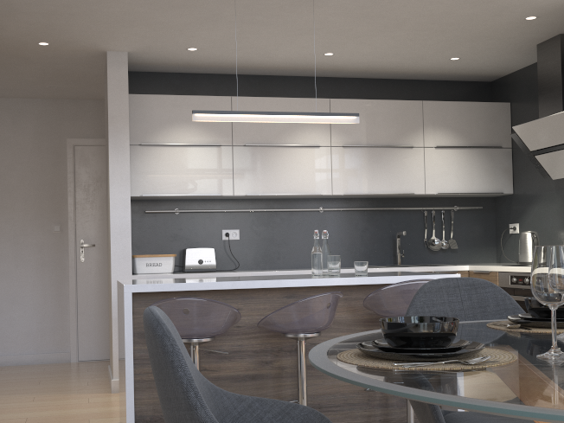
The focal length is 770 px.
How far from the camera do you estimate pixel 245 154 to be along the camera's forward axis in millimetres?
6140

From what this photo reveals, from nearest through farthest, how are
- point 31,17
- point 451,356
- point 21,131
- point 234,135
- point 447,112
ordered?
1. point 451,356
2. point 31,17
3. point 234,135
4. point 447,112
5. point 21,131

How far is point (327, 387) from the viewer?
167 inches

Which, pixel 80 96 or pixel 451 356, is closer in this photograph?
pixel 451 356

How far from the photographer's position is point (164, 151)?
5978 mm

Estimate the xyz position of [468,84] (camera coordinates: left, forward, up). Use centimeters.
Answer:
(-168, 702, 115)

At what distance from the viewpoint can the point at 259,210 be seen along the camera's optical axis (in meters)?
6.42

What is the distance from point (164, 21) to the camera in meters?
4.96

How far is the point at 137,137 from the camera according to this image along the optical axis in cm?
593

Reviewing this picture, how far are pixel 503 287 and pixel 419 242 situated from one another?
3.86 feet

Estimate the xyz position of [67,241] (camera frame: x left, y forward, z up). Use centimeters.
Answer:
(203, 721, -29)

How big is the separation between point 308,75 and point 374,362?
5.34m

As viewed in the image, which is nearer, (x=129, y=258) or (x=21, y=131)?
(x=129, y=258)

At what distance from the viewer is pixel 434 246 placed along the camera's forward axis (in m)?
6.85

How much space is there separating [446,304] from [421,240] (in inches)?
170

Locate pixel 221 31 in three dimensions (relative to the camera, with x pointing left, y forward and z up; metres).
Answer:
(0.41, 5.24, 1.22)

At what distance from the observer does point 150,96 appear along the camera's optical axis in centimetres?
598

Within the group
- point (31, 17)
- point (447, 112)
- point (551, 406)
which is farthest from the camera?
point (447, 112)

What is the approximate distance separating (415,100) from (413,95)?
1.18 ft

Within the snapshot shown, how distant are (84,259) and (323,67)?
2888 mm

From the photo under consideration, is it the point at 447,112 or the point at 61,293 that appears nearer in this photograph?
the point at 447,112

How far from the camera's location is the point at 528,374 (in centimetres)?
131

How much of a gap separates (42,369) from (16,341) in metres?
0.51
